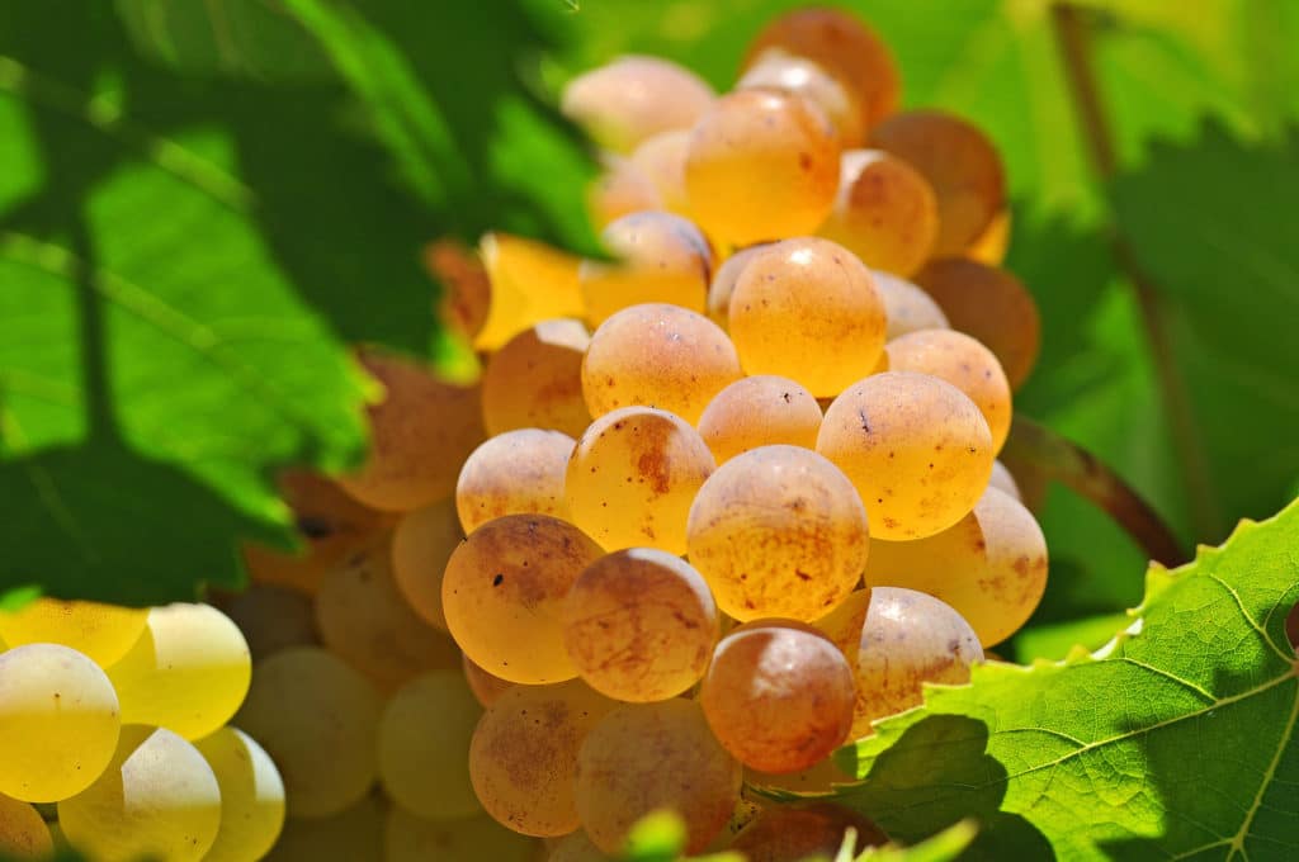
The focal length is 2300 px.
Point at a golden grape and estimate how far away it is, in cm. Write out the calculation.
Location: (910, 451)
Edges: (850, 388), (967, 512)
Span in pixels = sqrt((967 - 850)^2 + (512 - 388)^2) = 170 px
True span ≈ 1.5 cm
Depth = focal length * true span / span in pixels = 2300 * 1.5 / 170 = 20.3 cm
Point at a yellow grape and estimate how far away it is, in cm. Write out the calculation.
Location: (778, 534)
Edges: (690, 508), (865, 558)
Span in pixels = sqrt((865 - 690)^2 + (558 - 508)^2) = 182 px
True span ≈ 1.5 cm
Depth = focal length * true span / span in pixels = 2300 * 1.5 / 182 = 19.0 cm
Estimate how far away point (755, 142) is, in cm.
22.9
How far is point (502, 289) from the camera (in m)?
0.233
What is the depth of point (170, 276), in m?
0.201
